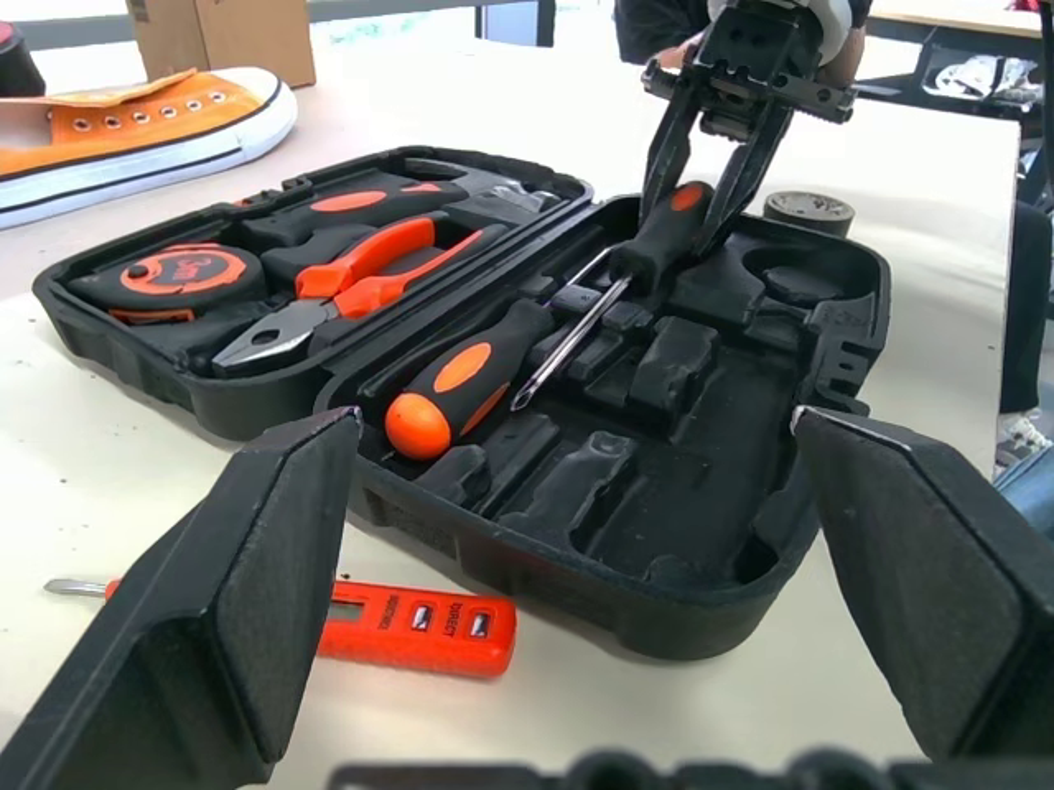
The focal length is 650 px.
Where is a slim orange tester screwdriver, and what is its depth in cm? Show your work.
Pixel: (392, 626)
Edges: (413, 668), (422, 590)
Apparent size = √((422 − 413)² + (668 − 590)²) = 79 px
Real size ≈ 1.7 cm
Distance = focal length × real size / apparent size = 650 × 1.7 / 79 = 14.0 cm
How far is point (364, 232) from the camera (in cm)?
28.7
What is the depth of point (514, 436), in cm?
19.5
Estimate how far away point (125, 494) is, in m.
0.186
